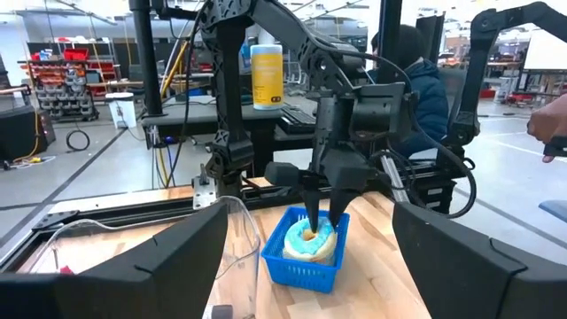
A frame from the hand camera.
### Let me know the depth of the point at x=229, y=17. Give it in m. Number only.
0.466

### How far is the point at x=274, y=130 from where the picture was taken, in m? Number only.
0.990

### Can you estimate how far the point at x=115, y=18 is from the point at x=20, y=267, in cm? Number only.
506.7

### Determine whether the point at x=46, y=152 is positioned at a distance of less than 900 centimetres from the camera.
Yes.

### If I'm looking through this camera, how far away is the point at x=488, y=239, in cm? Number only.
7.4

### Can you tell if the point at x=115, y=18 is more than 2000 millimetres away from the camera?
Yes.

